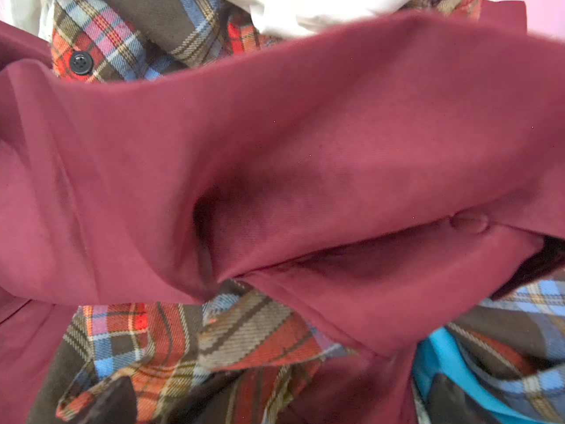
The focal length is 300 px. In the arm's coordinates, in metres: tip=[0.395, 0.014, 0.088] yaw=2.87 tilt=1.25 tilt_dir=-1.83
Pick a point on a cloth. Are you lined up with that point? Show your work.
Cloth: pixel (301, 242)
Where the gripper would land if lowered straight down: (280, 422)
Gap right in the picture ≈ 0.010 m
Gap up in the picture ≈ 0.029 m
Picture right, in the arm's axes = (cos(yaw), sin(yaw)) = (cos(2.87), sin(2.87)) = (-0.963, 0.268)
Picture up, in the arm's axes = (-sin(yaw), cos(yaw)) = (-0.268, -0.963)
Move = gap right * picture right + gap up * picture up = 0.010 * (-0.963, 0.268) + 0.029 * (-0.268, -0.963) = (-0.017, -0.025) m
New position = tip + move = (0.395, 0.014) + (-0.017, -0.025) = (0.378, -0.011) m
Distance to move = sqrt((-0.017)^2 + (-0.025)^2) = 0.030 m
Lined up (within 0.02 m)? 0.030 >= 0.02, so no
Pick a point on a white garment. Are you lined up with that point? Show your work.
White garment: pixel (295, 0)
Where the gripper would land if lowered straight down: (280, 422)
Gap right in the picture ≈ 0.014 m
Gap up in the picture ≈ 0.133 m
Picture right, in the arm's axes = (cos(yaw), sin(yaw)) = (cos(2.87), sin(2.87)) = (-0.963, 0.268)
Picture up, in the arm's axes = (-sin(yaw), cos(yaw)) = (-0.268, -0.963)
Move = gap right * picture right + gap up * picture up = 0.014 * (-0.963, 0.268) + 0.133 * (-0.268, -0.963) = (-0.049, -0.124) m
New position = tip + move = (0.395, 0.014) + (-0.049, -0.124) = (0.346, -0.110) m
Distance to move = sqrt((-0.049)^2 + (-0.124)^2) = 0.133 m
Lined up (within 0.02 m)? 0.133 >= 0.02, so no
